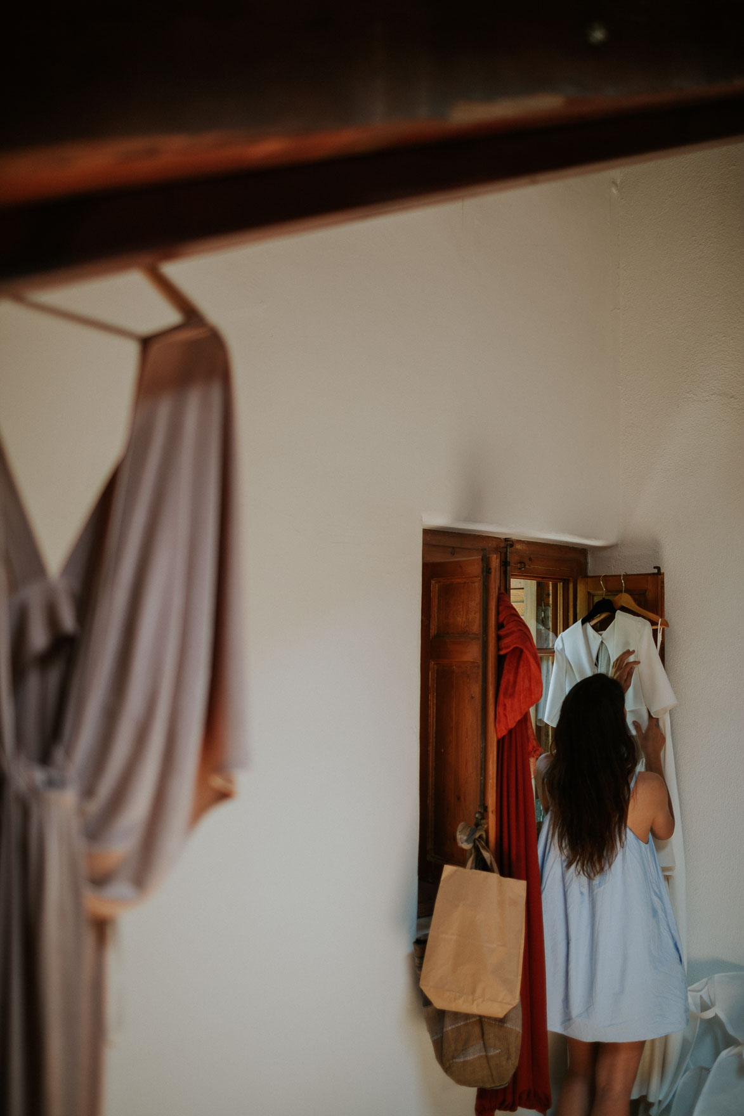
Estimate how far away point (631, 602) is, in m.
2.926
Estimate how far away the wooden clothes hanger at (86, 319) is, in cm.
85.8
